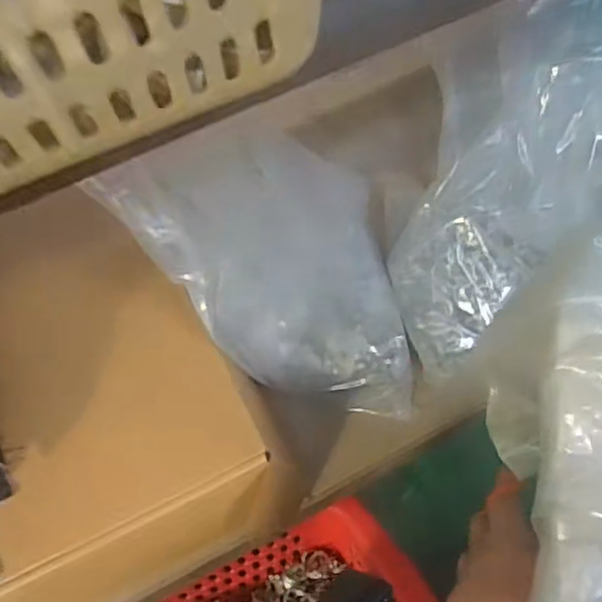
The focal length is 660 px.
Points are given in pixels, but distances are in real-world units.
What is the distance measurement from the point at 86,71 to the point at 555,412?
0.20 metres

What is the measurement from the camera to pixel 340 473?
0.51 metres

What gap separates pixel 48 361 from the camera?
54.3 cm

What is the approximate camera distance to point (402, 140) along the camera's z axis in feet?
2.30

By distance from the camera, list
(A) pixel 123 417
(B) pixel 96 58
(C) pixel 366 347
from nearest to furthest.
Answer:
(B) pixel 96 58 → (A) pixel 123 417 → (C) pixel 366 347

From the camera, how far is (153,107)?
0.462 ft

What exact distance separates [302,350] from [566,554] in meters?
0.30

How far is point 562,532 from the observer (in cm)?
23.1

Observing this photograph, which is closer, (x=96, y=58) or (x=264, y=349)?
(x=96, y=58)

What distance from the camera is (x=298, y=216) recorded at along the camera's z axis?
55.0 centimetres

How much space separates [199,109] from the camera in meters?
0.15

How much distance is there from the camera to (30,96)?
0.12m

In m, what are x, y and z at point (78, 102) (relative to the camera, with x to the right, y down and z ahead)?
(-0.037, -0.032, 0.131)

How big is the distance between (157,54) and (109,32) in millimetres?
10

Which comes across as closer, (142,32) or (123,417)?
(142,32)

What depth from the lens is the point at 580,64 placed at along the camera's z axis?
0.50 meters

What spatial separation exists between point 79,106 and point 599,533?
216mm

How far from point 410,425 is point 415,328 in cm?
8.0

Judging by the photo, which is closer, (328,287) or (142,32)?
(142,32)

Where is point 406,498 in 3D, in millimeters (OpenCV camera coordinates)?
(117, 217, 684)

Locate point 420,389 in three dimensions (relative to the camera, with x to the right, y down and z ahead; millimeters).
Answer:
(99, 75, 526)

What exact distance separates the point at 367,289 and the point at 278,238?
0.261ft

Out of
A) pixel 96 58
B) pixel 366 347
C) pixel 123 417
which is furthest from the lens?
pixel 366 347
